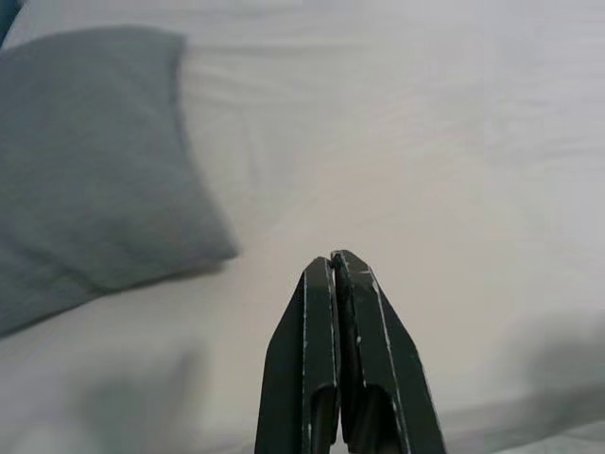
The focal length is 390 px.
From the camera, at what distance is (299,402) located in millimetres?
64

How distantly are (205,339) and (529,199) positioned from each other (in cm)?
32.1

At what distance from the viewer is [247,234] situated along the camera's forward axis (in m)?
0.376

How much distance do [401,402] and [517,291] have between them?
293 mm

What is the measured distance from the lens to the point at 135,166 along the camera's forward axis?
32.3cm

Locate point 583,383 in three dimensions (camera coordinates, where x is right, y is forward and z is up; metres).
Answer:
(0.210, 0.287, -0.119)

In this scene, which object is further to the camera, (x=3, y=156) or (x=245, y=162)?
(x=245, y=162)

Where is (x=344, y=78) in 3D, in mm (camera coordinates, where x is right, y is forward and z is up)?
(51, 487, 188)

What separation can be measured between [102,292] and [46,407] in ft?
0.323

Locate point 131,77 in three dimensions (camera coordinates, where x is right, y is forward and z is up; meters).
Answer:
(-0.183, 0.405, 0.158)

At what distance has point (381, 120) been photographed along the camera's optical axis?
1.431ft

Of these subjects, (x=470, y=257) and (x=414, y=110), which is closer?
(x=470, y=257)

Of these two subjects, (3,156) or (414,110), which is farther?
(414,110)

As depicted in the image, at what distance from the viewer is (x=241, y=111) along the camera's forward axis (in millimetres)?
467

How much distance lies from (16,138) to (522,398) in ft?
1.520

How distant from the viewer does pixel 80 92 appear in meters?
0.359

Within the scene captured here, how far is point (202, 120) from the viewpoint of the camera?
464 millimetres

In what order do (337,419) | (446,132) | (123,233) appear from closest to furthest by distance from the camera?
(337,419) → (123,233) → (446,132)

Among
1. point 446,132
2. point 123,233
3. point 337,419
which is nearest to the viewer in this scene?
point 337,419

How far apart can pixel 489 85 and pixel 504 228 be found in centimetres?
20.9

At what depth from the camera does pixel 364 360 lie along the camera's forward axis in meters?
0.068

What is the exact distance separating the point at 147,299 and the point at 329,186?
0.201 meters

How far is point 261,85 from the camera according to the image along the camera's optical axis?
493 millimetres
